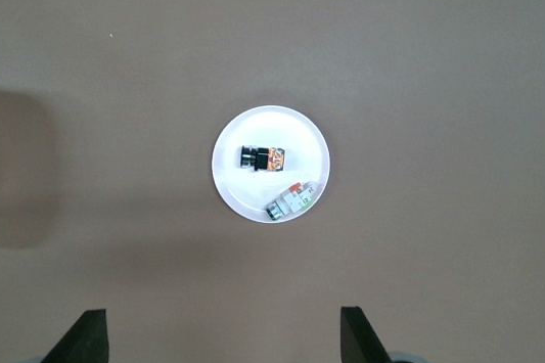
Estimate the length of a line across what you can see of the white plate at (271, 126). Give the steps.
Real span ≈ 18.5 cm
Opposite edges: (212, 164), (329, 164)
Apparent span = 329 - 212 = 117 px
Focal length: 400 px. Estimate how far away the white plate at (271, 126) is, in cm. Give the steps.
Depth = focal length × real span / apparent span = 400 × 18.5 / 117 = 63.2 cm
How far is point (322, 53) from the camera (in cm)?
61.9
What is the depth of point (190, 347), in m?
0.672
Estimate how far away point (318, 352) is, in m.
0.671
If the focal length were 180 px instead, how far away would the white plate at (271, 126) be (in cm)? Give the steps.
Depth = focal length × real span / apparent span = 180 × 18.5 / 117 = 28.5 cm
